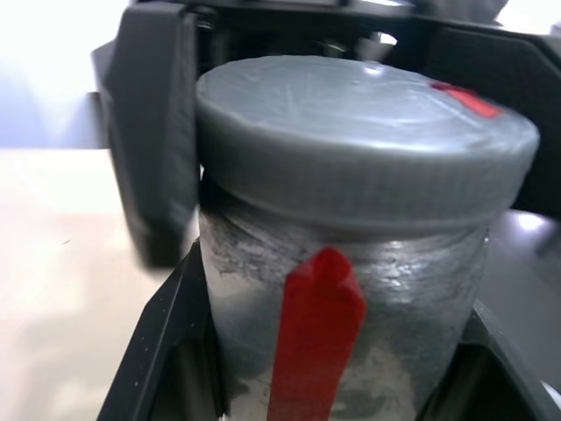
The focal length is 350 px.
Work out how far point [345, 29] is from the camera's viewpoint. Answer: 8.6 centimetres
Work out how far point [507, 346] is from the camera's viewpoint. Answer: 6.0 centimetres
Work out how far point [444, 375] is from the camera's viewpoint. Answer: 6.1 centimetres
Work out how far point [324, 28] is from the camera's viewpoint. Answer: 8.5 centimetres
